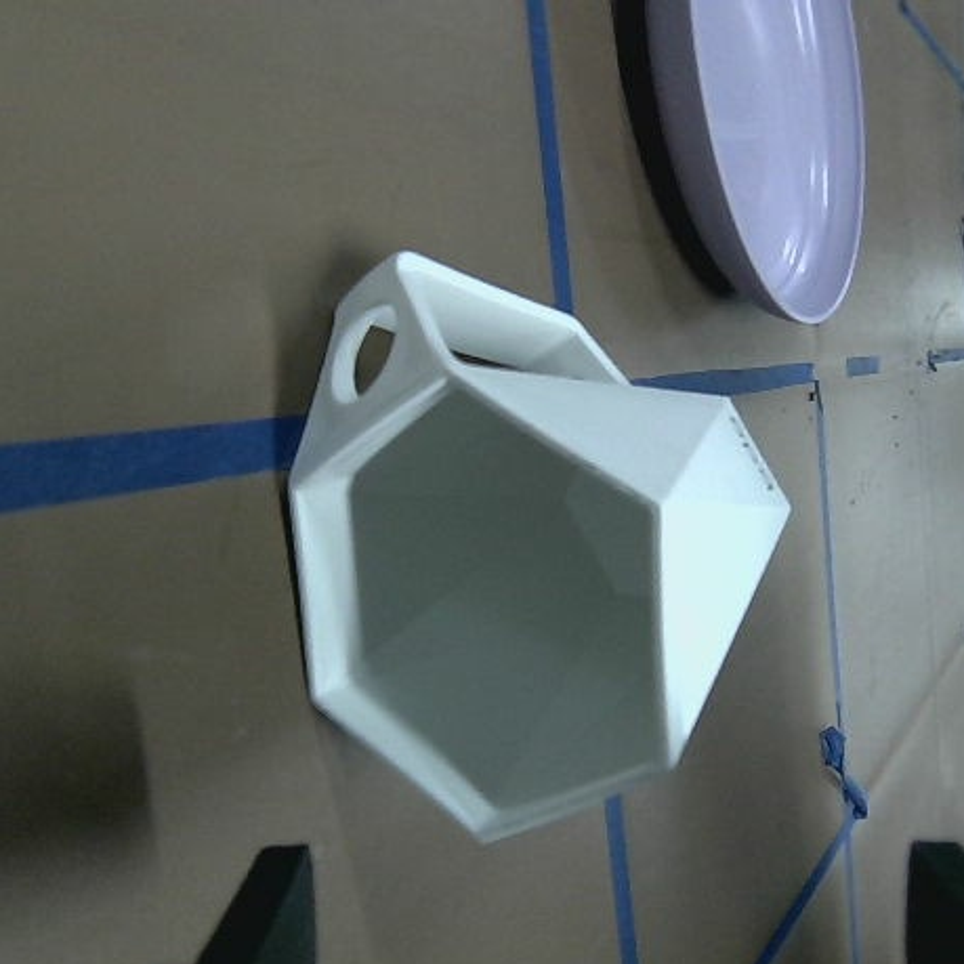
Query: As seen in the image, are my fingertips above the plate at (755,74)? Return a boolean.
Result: false
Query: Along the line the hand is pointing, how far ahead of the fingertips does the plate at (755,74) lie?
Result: 25.9 centimetres
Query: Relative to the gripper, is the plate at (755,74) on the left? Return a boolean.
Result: false
